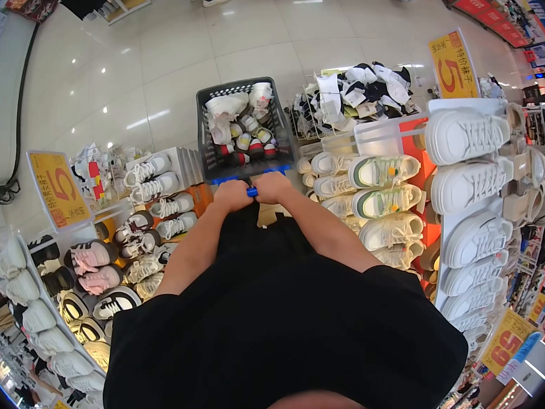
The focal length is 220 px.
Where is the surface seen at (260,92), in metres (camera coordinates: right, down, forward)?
(-0.053, -0.516, 0.899)

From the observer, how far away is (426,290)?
0.64 metres

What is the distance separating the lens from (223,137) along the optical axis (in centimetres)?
104.3

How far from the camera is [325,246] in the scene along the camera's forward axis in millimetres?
400

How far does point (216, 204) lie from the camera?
0.56 metres

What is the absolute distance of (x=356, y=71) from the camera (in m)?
0.75

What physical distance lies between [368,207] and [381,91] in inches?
23.47

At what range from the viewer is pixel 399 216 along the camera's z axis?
619mm

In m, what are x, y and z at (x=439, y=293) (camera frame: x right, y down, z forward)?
(0.393, 0.218, 0.363)

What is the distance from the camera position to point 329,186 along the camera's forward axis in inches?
35.07

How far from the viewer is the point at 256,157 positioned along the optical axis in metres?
1.17

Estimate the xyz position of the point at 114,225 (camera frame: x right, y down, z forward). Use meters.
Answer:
(-0.749, 0.110, 0.823)

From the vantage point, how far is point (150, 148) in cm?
128.7

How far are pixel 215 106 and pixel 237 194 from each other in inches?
21.71

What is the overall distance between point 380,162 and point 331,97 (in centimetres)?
32.9

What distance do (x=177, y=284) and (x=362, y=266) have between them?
0.29 meters

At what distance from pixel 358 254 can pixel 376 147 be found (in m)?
0.44
